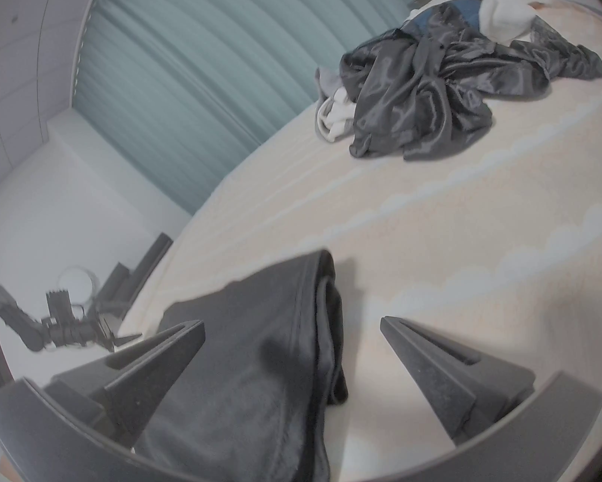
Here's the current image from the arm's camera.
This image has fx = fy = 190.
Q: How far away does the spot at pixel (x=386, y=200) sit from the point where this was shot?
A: 15.1 cm
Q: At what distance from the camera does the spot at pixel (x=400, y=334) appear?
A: 7.5 cm
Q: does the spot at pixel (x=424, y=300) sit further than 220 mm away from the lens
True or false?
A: false
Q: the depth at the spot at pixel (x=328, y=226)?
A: 18.2 cm
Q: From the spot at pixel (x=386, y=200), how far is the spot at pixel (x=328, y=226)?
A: 5.8 cm
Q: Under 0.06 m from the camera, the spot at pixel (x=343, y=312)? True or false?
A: false
